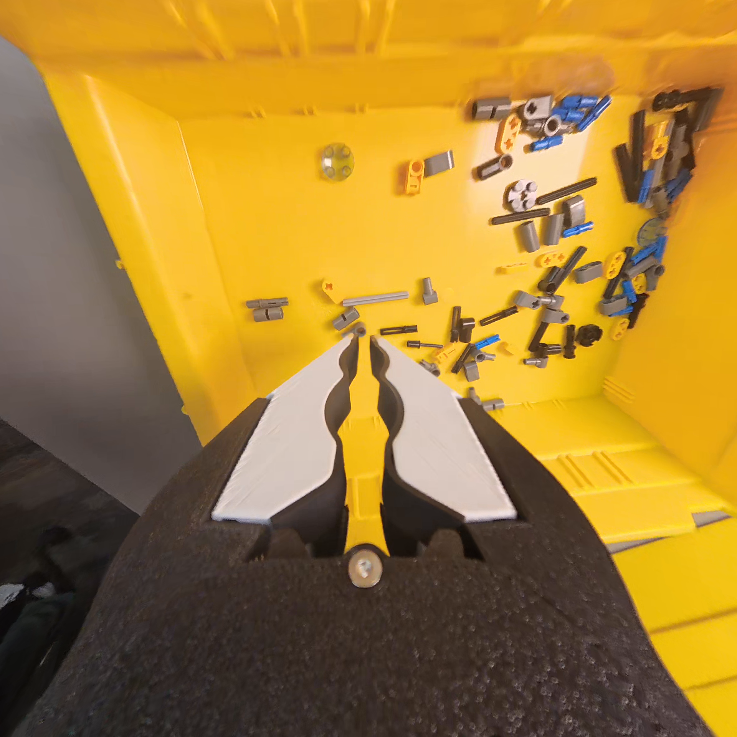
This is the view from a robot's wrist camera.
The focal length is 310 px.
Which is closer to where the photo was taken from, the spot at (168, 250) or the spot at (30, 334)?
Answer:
The spot at (168, 250)
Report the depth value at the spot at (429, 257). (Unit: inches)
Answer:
Roughly 6.9 in
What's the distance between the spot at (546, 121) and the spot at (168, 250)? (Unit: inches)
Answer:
Roughly 7.2 in
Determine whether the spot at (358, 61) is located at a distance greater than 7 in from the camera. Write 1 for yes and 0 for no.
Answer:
0
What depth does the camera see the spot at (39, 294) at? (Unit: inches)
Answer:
Roughly 6.8 in
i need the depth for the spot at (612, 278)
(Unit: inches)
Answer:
Roughly 7.5 in
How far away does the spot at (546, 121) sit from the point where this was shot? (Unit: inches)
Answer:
Roughly 5.7 in
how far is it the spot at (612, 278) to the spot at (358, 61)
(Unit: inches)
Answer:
Roughly 7.2 in
